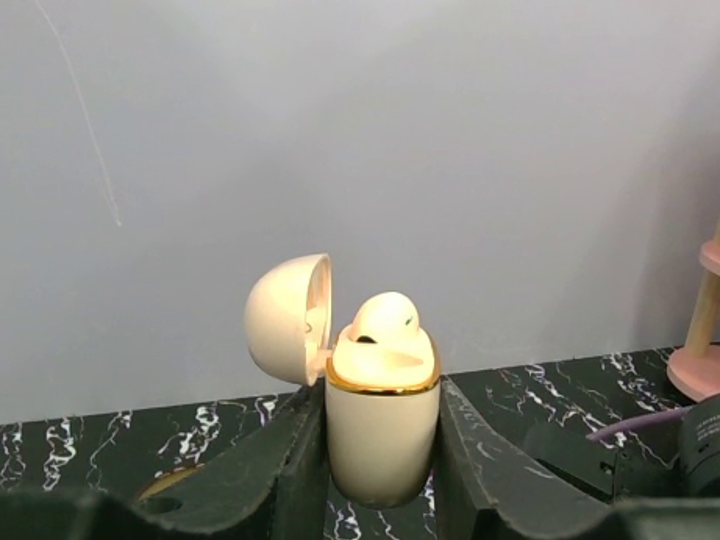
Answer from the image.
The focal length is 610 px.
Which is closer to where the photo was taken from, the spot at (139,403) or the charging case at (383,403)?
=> The charging case at (383,403)
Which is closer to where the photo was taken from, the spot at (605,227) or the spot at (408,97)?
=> The spot at (408,97)
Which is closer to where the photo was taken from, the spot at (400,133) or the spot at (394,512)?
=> The spot at (394,512)
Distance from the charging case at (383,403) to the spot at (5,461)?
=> About 685 mm
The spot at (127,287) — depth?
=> About 688 mm
